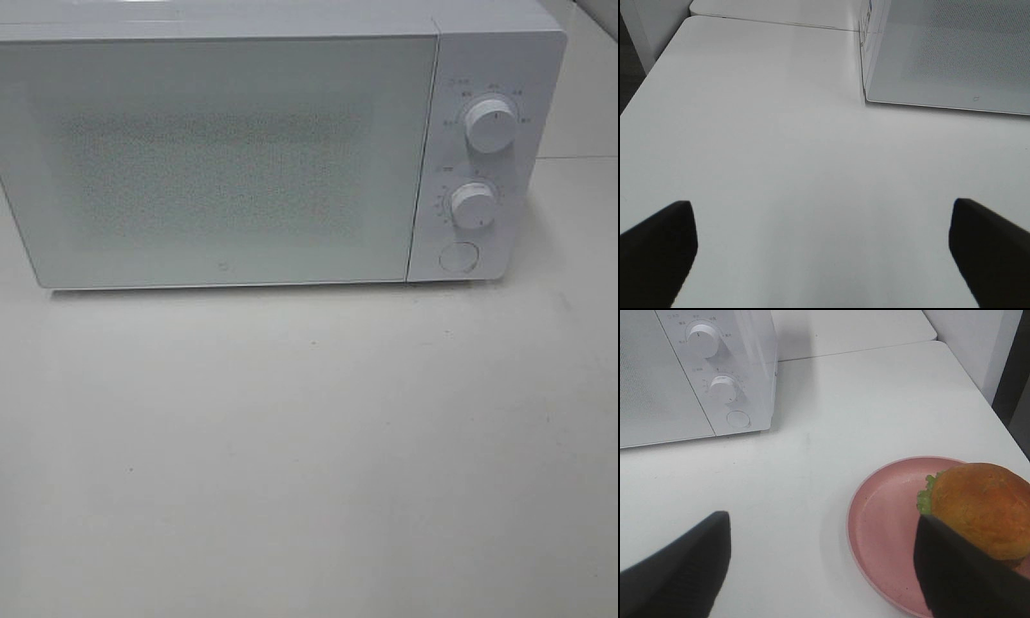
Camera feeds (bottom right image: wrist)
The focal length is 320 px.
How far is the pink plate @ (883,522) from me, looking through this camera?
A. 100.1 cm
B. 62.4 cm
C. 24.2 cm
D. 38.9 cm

D

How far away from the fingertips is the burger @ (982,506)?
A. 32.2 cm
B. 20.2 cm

B

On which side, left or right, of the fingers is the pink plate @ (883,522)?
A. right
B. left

A

